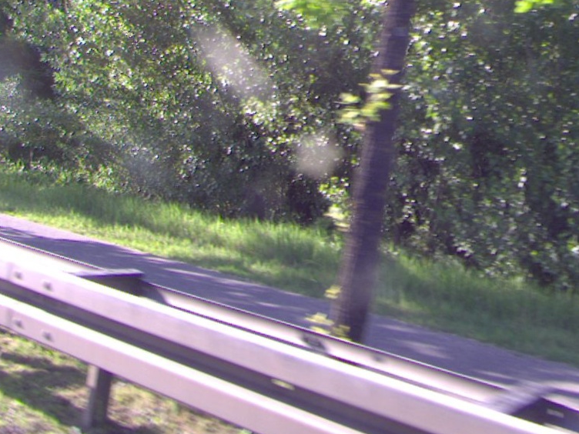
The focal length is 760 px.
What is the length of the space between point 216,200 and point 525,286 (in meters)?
6.72

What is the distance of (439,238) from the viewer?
10.5 metres

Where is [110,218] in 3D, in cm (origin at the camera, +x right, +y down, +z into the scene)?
(-268, 1, 1226)

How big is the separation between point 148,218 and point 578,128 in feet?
21.0

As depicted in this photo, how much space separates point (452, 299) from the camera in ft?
25.1

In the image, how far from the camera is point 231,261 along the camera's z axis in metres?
9.20

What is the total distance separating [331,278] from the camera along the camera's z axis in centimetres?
852

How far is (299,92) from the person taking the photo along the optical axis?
38.1 feet

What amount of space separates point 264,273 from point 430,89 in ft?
9.02

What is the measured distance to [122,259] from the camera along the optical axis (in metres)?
8.83

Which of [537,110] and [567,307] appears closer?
[567,307]

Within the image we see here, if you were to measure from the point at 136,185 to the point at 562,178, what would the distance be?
9425 millimetres

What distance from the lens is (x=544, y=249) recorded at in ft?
26.3

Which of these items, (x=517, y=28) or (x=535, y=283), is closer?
(x=535, y=283)

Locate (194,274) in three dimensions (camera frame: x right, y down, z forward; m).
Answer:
(-0.97, 0.57, 8.35)

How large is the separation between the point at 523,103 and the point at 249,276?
3.81 m

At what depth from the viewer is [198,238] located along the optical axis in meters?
10.6

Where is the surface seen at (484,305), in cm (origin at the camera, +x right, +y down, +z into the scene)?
(194, 85, 738)

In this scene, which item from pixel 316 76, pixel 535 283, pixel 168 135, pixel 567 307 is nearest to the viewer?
pixel 567 307

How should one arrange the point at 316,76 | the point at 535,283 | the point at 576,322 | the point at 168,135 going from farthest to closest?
the point at 168,135 → the point at 316,76 → the point at 535,283 → the point at 576,322

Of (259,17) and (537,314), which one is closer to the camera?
(537,314)

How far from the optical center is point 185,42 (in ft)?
47.4

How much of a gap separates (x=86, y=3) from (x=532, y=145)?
9.01 m
